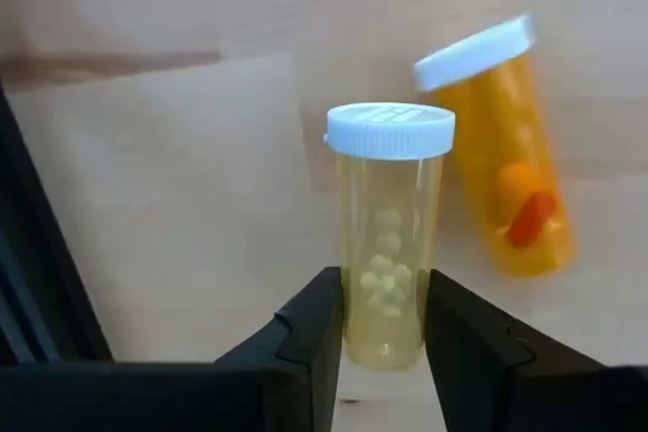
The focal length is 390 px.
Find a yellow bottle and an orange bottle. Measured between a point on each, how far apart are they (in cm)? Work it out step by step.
Yellow bottle: pixel (384, 234), depth ≈ 8.8 cm
Orange bottle: pixel (511, 162), depth ≈ 10.3 cm
Offset in the image plane ≈ 4.0 cm
Depth offset = 10.3 − 8.8 = 1.5 cm
Straight-line distance = √(offset in the image plane² + depth offset²) = √(4.0² + 1.5²) = 4.3 cm
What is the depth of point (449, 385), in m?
0.082
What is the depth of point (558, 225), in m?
0.106
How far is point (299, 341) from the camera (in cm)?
6.5
